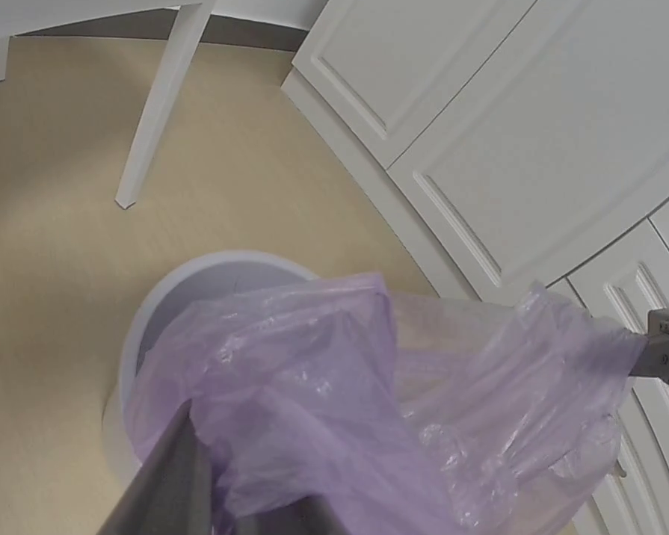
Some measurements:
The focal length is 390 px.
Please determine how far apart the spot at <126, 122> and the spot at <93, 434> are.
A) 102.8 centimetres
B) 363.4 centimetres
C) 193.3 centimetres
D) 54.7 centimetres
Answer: D) 54.7 centimetres
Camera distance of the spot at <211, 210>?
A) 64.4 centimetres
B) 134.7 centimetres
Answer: A) 64.4 centimetres
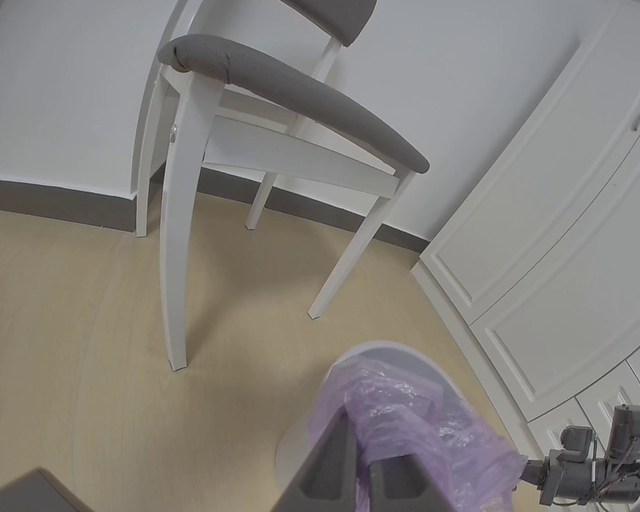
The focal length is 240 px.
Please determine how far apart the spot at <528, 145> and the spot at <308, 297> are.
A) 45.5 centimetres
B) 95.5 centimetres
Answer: B) 95.5 centimetres
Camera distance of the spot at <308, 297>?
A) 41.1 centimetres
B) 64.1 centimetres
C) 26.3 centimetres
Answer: B) 64.1 centimetres
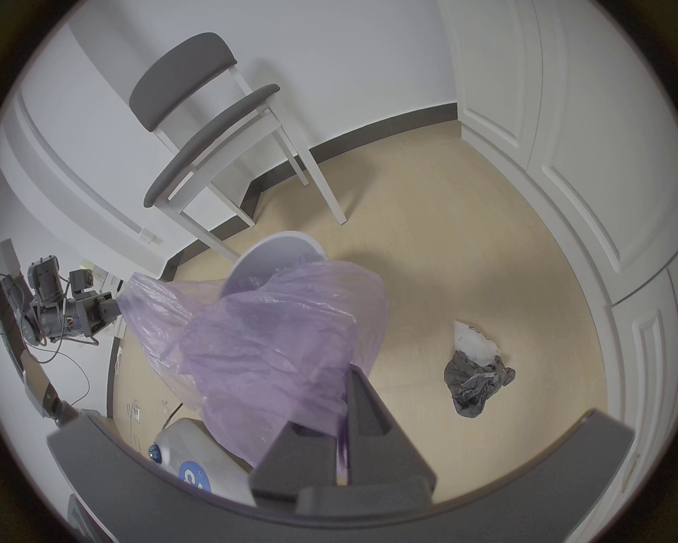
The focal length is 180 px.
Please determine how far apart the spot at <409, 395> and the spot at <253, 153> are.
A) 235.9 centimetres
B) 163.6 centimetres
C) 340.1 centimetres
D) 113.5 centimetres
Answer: D) 113.5 centimetres
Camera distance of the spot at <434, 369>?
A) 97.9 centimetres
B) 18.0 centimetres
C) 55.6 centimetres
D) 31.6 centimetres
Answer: D) 31.6 centimetres
